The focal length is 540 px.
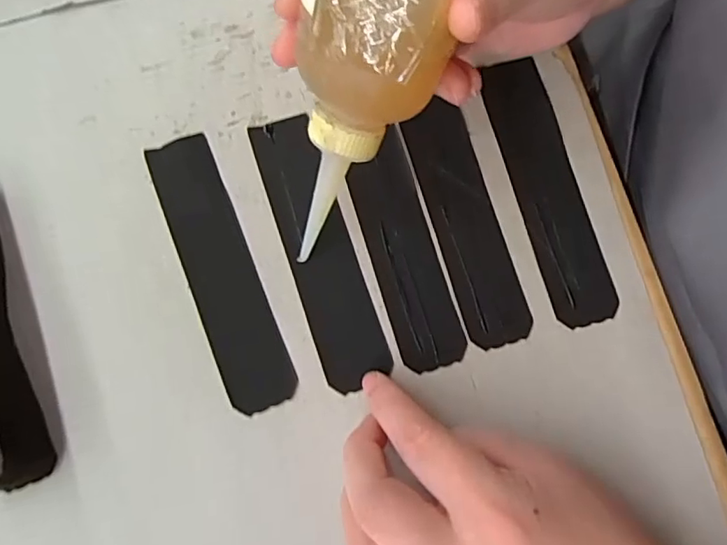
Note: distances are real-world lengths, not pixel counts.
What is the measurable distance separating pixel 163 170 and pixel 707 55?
24.3 cm

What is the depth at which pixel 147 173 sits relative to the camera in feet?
0.894

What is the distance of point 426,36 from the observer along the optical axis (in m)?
0.178

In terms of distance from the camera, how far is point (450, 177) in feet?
0.928

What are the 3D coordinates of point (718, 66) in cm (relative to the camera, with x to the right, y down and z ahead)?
(13.1, -7.6, 19.8)

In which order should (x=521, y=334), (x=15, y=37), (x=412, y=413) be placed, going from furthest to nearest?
(x=15, y=37), (x=521, y=334), (x=412, y=413)

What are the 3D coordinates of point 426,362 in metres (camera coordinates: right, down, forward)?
(0.030, 0.043, 0.257)

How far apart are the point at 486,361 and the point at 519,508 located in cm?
8.0

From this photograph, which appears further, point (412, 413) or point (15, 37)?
point (15, 37)

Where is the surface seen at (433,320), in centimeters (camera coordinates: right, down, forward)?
(3.4, 2.3, 26.1)

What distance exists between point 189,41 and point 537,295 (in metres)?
0.222

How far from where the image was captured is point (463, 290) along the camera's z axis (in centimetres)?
26.2

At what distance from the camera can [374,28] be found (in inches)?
6.87

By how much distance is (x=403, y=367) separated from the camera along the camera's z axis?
0.256 metres

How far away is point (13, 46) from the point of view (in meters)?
0.285

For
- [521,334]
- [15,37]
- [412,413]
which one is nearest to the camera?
[412,413]

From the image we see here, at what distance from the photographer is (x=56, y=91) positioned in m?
0.281

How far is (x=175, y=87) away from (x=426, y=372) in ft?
0.633

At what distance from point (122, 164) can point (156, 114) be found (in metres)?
0.031

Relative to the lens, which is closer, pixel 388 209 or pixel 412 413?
pixel 412 413

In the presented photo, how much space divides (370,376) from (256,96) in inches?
6.09

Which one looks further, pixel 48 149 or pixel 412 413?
pixel 48 149

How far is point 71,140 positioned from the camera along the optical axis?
27.6cm
